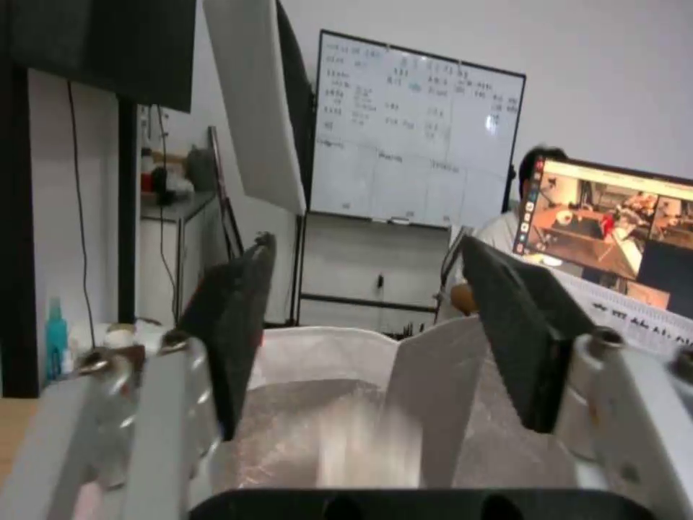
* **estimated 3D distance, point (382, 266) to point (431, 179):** 0.69 m
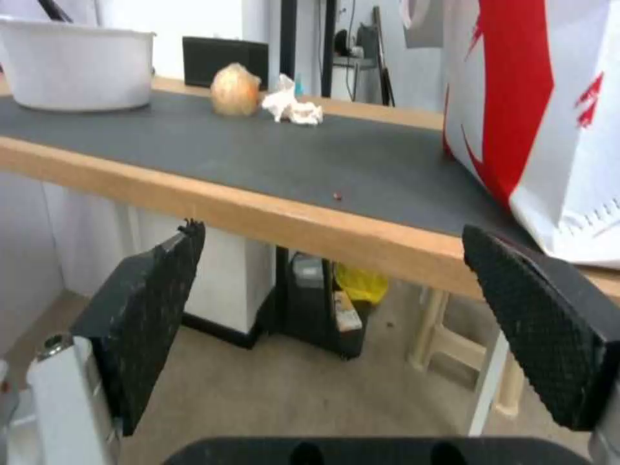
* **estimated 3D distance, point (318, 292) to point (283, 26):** 0.81 m
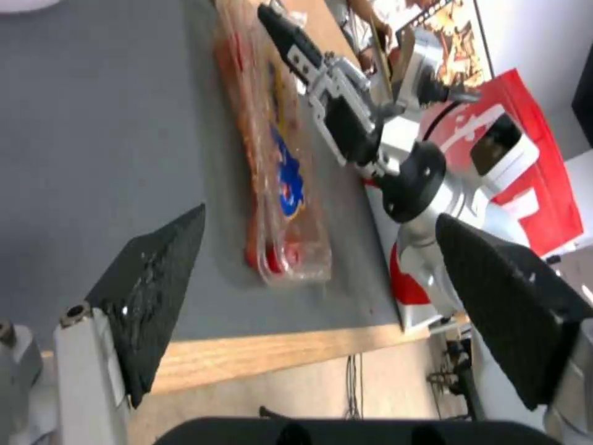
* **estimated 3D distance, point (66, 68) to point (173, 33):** 0.11 m
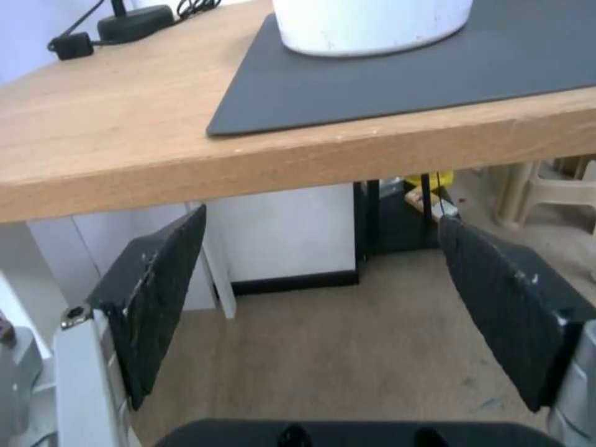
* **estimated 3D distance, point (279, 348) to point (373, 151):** 0.89 m
